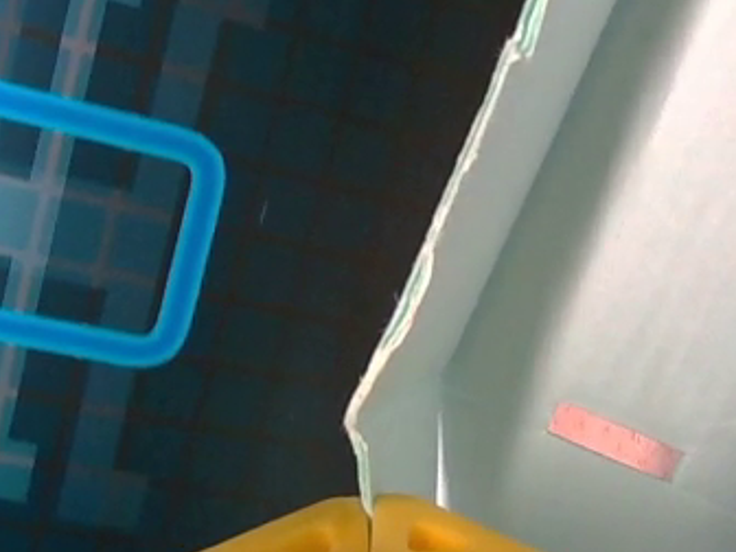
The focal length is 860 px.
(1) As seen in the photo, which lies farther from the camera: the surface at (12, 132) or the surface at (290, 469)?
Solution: surface at (290, 469)
